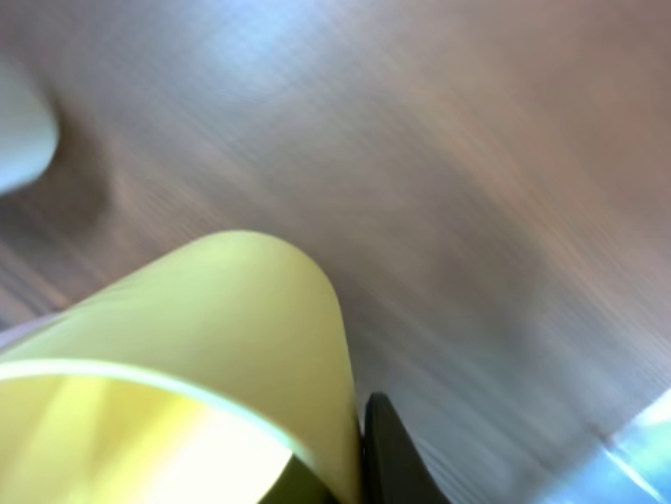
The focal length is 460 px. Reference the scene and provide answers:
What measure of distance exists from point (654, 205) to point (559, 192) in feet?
0.158

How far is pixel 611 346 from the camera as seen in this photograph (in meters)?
0.232

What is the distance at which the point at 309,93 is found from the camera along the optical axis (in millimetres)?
211

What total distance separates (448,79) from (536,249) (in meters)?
0.094

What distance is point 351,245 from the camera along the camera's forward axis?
0.228 meters

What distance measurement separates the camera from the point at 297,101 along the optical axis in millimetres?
213

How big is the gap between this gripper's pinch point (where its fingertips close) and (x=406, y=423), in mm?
172

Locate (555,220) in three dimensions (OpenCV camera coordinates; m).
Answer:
(0.109, -0.016, 0.218)

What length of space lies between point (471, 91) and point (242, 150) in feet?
0.364

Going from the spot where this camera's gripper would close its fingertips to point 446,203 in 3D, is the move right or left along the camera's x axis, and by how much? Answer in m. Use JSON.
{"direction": "right", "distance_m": 0.050}

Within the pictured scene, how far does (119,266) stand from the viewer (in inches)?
9.40

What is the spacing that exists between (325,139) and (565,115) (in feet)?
0.371

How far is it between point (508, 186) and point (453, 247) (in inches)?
1.54

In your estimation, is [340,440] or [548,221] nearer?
[340,440]

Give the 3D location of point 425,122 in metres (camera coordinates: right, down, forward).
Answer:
(0.043, -0.061, 0.211)

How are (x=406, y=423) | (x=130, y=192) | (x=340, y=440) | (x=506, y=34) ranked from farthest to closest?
1. (x=406, y=423)
2. (x=130, y=192)
3. (x=506, y=34)
4. (x=340, y=440)

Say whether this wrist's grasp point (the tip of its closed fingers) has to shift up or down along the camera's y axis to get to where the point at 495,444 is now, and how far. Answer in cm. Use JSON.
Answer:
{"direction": "down", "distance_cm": 7.5}

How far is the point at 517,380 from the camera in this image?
240 millimetres

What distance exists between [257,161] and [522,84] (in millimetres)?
129

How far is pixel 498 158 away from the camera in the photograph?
0.696 feet

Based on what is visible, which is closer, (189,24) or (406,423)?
(189,24)

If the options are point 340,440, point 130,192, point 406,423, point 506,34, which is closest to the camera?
point 340,440

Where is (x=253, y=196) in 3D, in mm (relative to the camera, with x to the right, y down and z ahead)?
(-40, -27, 225)

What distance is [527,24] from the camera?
0.197 m

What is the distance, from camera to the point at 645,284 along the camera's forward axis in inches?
8.75

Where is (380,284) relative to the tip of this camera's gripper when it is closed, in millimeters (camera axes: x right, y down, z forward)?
(19, -17, 137)
